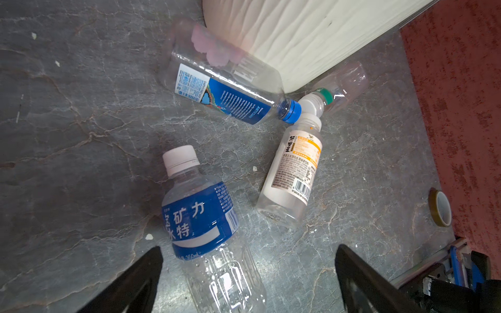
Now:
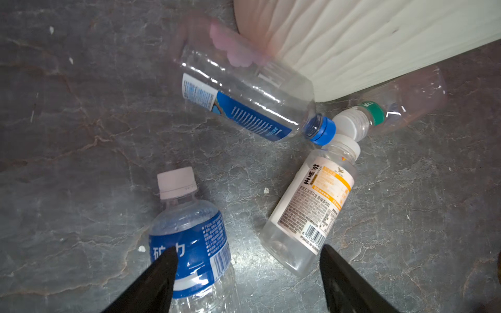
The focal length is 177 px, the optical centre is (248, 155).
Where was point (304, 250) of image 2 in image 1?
[296, 200]
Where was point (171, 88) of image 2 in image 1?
[159, 86]
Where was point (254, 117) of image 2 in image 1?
[240, 99]
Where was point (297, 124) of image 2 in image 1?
[274, 102]
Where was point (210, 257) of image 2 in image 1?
[225, 213]
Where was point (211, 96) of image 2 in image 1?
[204, 82]
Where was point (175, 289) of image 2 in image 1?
[199, 244]
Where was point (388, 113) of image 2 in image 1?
[335, 96]
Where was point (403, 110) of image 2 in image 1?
[344, 92]
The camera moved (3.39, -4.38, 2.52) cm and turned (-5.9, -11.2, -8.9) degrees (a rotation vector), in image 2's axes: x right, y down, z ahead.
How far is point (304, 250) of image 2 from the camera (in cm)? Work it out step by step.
Match in image 1: (296, 200)
Lens distortion: small, but non-square pixels can throw off triangulation
Estimated depth: about 16.5 cm
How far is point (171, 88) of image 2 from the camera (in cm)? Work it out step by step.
Match in image 1: (159, 86)
Lens distortion: small
Corrected for the turn = (159, 86) rotated by (5.9, 11.2, 8.9) degrees = (208, 60)
Shift in x = 208 - 171 = 37 px
Pixels from centre = 208 - 248 = -40 px
Depth = (focal length * move right - pixels from centre * move ahead) / shift = (177 * 3.39 - (-40) * 2.52) / 37 = (600.03 - (-100.8)) / 37 = 700.83 / 37 = 18.9 cm
